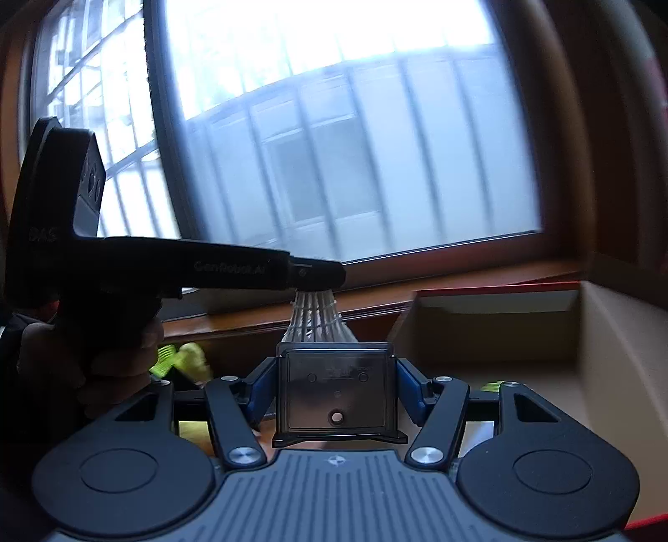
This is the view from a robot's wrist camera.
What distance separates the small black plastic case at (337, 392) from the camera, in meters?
~0.112 m
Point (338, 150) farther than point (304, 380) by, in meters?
~0.501 m
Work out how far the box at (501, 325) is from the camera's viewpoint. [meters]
~0.376 m
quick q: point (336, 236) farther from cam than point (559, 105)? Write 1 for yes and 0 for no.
1
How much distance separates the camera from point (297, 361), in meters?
~0.117 m
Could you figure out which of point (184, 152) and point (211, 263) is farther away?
point (184, 152)
